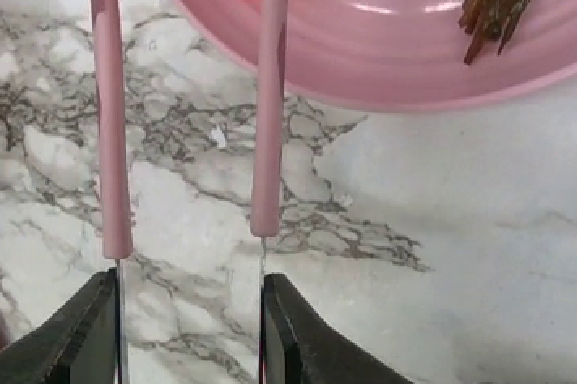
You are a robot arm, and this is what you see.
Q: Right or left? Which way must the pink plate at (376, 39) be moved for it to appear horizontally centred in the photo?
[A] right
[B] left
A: [B]
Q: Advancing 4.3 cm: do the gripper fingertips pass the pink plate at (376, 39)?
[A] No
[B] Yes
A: [A]
